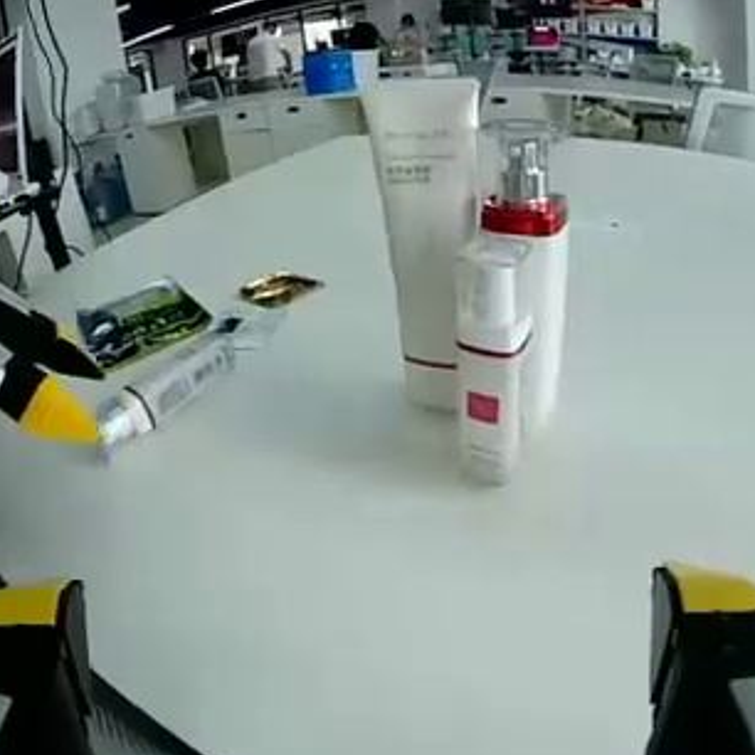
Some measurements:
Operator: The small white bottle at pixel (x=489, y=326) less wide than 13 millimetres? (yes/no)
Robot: no
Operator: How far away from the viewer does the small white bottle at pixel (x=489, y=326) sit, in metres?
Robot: 0.205
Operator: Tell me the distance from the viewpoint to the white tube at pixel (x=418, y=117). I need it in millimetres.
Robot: 229
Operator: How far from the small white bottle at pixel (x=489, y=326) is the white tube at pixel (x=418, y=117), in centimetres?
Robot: 10.7
